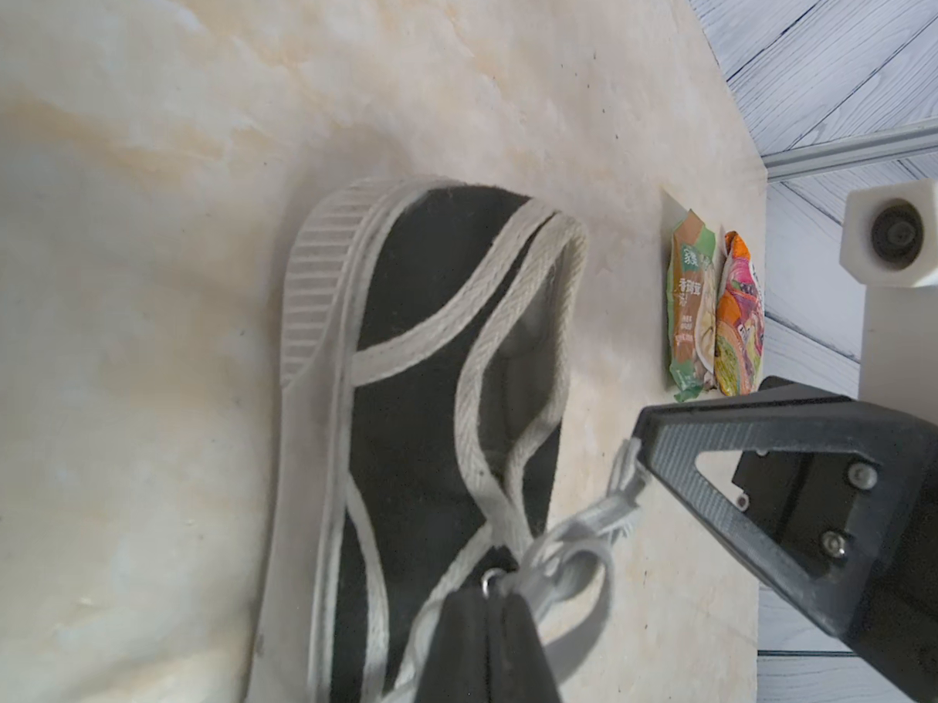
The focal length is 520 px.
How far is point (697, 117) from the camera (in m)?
0.510
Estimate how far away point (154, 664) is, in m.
0.135
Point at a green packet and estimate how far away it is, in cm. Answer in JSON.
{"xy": [695, 244], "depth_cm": 45.9}
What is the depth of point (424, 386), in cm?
12.7
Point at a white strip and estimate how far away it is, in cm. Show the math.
Position in the image: (397, 353)
Endpoints: (360, 385), (551, 215)
Apparent span = √((551 - 360)² + (385 - 215)²) = 256 px
Actual span ≈ 6.5 cm
Depth = focal length × actual span / apparent span = 520 × 6.5 / 256 = 13.2 cm
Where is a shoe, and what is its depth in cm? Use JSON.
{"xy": [433, 270], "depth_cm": 13.0}
